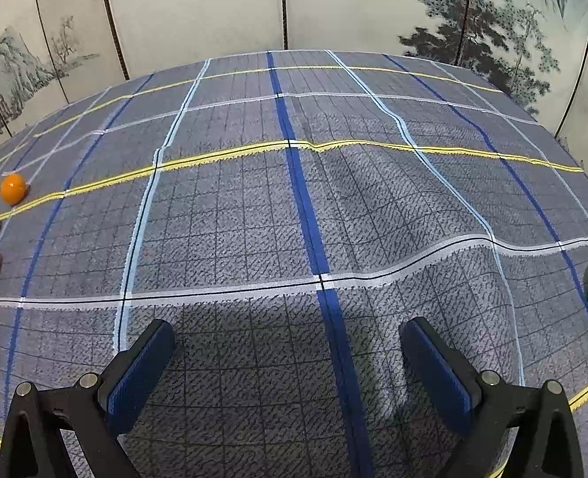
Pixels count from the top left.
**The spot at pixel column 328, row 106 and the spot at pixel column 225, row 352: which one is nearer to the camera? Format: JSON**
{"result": "spot at pixel column 225, row 352"}

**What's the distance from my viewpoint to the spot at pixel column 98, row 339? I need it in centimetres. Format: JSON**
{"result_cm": 10.7}

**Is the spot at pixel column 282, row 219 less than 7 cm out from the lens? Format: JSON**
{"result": false}

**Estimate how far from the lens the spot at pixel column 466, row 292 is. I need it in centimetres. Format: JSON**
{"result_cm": 10.4}

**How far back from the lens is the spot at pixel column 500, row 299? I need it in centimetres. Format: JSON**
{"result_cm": 9.8}

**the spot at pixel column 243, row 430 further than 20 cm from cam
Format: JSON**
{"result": false}

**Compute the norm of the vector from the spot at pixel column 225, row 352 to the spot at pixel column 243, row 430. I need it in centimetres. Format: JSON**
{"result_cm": 3.5}

